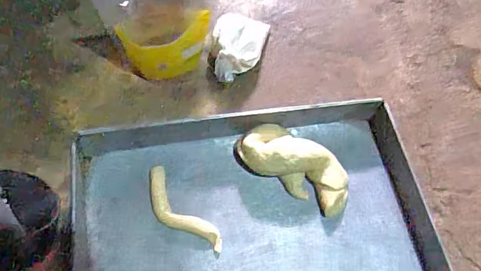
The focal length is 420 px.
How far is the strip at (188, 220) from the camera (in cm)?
52.7
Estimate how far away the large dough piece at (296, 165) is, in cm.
55.1
